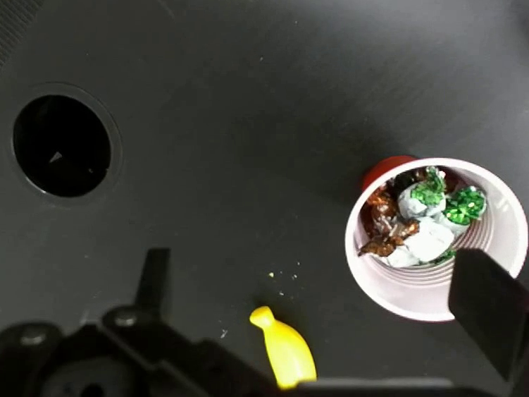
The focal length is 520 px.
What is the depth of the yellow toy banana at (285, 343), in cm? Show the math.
Physical span ~ 2.8 cm
Edge pixels: (266, 352), (302, 336)
Span in pixels = sqrt((302 - 266)**2 + (352 - 336)**2) = 39 px
Distance = focal length * physical span / span in pixels = 520 * 2.8 / 39 = 37.3 cm
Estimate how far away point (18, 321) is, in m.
0.421
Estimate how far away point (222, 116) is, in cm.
33.6
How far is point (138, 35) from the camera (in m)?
0.325
